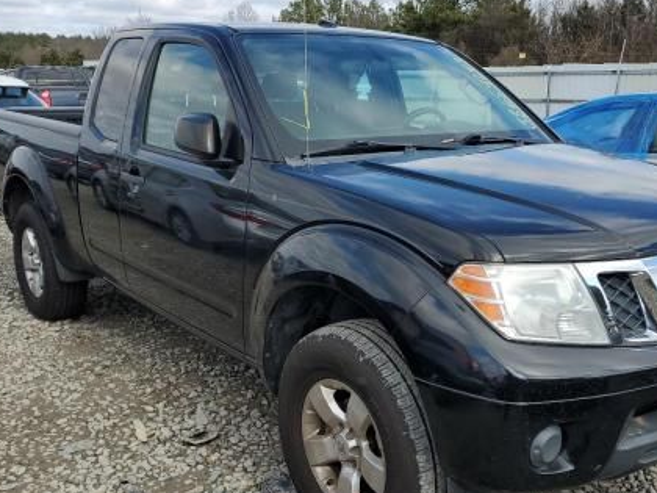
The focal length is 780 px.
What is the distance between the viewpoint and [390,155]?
3.03 meters

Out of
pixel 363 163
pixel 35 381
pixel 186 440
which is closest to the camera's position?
pixel 363 163

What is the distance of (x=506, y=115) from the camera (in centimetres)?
371

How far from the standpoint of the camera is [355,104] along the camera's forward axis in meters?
3.30

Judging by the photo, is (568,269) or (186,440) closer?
(568,269)

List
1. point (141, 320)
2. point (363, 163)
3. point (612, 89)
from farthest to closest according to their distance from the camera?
point (612, 89) > point (141, 320) > point (363, 163)

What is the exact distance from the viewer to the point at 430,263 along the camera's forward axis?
2.23 m

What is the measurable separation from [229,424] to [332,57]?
176 cm

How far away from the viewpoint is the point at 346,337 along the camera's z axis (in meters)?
2.41

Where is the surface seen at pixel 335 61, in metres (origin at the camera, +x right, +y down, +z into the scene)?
(0.03, -0.81, 3.45)

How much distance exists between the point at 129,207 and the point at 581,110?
3971mm

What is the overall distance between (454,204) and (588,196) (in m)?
0.47

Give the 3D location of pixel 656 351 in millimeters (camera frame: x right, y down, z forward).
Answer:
(925, 295, 2125)

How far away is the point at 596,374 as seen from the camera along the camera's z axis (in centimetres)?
204

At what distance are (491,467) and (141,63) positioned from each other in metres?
2.78

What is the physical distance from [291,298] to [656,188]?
4.42 feet

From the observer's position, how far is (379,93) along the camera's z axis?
344 centimetres

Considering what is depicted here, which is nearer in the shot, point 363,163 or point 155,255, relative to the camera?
point 363,163

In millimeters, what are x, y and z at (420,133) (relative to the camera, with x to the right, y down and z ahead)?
(390, -477, 3306)

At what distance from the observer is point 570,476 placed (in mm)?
2123

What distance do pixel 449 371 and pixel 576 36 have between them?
4234cm

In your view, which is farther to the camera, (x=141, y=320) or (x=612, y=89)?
(x=612, y=89)

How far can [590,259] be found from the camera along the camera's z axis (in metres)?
2.16
